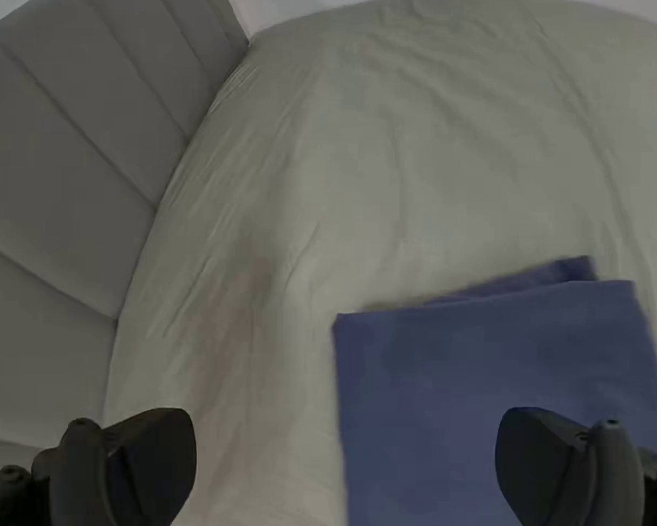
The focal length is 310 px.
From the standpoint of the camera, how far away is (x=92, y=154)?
0.272 metres

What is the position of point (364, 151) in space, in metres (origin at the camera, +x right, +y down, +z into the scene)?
(0.034, -0.109, 0.287)

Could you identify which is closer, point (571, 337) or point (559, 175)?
point (571, 337)

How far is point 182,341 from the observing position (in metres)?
0.266

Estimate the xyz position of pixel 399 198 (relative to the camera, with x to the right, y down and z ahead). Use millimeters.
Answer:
(58, -53, 246)

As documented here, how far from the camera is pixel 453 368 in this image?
171mm

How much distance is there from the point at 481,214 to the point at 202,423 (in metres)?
0.279

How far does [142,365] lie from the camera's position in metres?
0.277

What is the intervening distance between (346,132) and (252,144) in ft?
0.431

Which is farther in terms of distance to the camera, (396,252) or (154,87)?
(154,87)

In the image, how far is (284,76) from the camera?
1.450 ft

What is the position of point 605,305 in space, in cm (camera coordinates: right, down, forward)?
(17.8, 2.6, 14.4)

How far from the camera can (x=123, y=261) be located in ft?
1.017

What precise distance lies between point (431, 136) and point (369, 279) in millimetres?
153

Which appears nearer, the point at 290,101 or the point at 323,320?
the point at 323,320

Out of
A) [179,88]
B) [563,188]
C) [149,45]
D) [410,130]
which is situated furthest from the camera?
[179,88]

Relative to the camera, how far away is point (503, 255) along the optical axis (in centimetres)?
19.2

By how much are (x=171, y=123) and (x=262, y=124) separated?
0.483ft

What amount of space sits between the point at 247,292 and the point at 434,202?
0.568 ft

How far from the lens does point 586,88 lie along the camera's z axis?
0.741 ft

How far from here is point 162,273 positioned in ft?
1.060

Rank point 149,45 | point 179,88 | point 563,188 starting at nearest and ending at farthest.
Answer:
point 563,188 → point 149,45 → point 179,88

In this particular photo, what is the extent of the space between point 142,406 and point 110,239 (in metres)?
0.185
